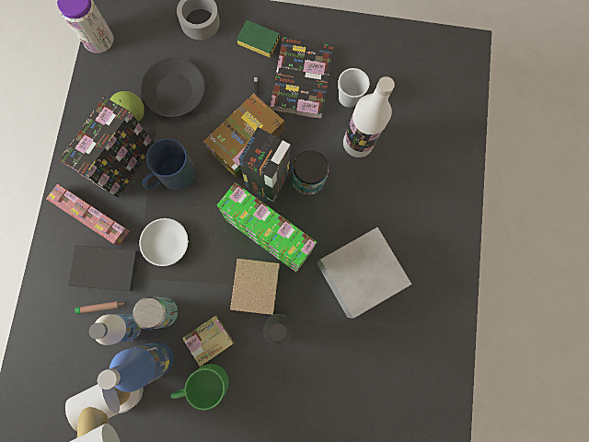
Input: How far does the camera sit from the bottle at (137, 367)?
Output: approximately 0.813 m
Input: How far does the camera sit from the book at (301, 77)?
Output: approximately 1.139 m
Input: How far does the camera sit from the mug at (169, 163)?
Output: approximately 1.107 m
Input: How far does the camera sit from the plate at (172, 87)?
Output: approximately 1.145 m
